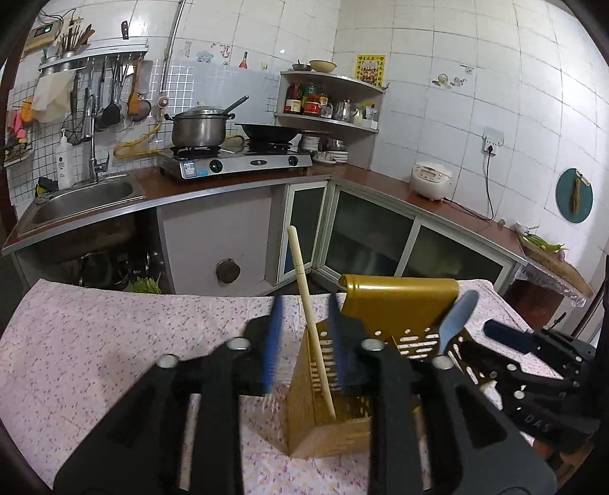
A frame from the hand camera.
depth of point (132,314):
0.255 m
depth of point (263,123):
1.454 m
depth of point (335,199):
1.299 m
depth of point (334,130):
1.725 m
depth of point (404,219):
1.058 m
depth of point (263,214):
1.124 m
